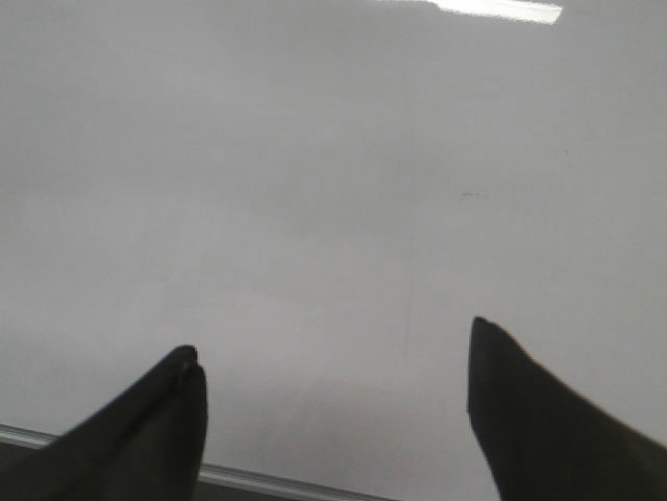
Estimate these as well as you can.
does the spot at pixel 141,234 exceed 20 inches in distance from the camera
Answer:
no
does the spot at pixel 544,385 exceed 5 inches in distance from the camera
Answer:
no
does the spot at pixel 261,162 exceed 6.2 inches in distance from the camera
Answer:
yes
does the spot at pixel 221,356 exceed 20 inches in distance from the camera
Answer:
no
